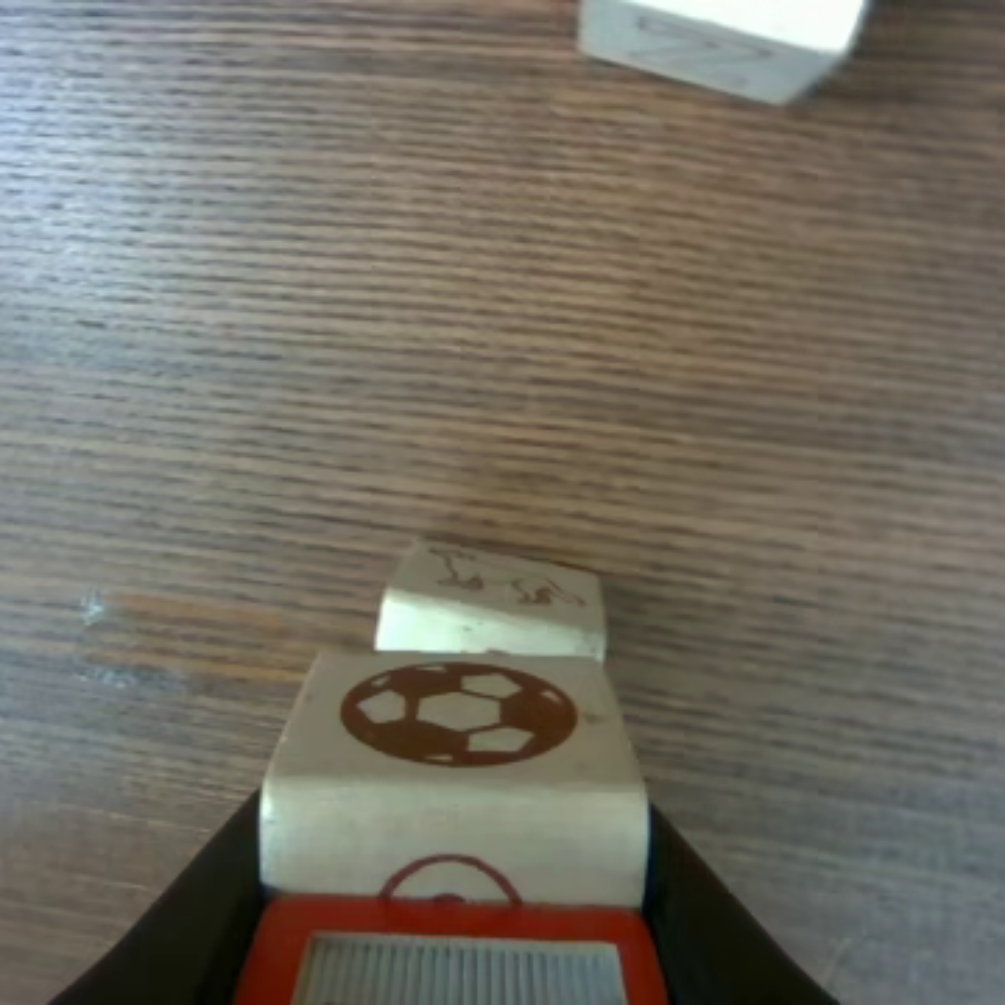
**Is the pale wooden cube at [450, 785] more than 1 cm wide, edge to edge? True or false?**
True.

